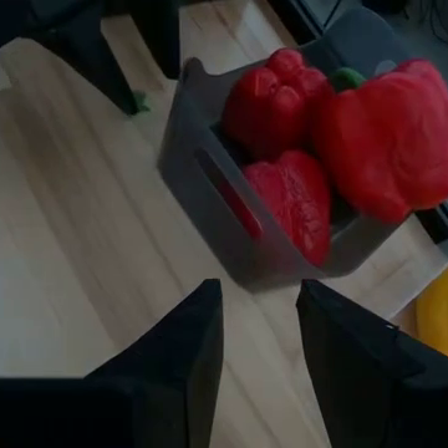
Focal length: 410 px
Input: Check the distance from my fingertips to the red bell pepper at (276,93).
Output: ~15.5 centimeters
Input: How far up or down in the gripper frame must the TCP shift to be aligned with the grey bin at (360,45)?
Output: 7.7 centimeters up
Input: Along the gripper's forward direction, how far do the fingertips have left to the grey bin at (360,45)?
Output: ~24.1 centimeters
Input: The grey bin at (360,45) on the left side of the tool? (yes/no)
Output: no
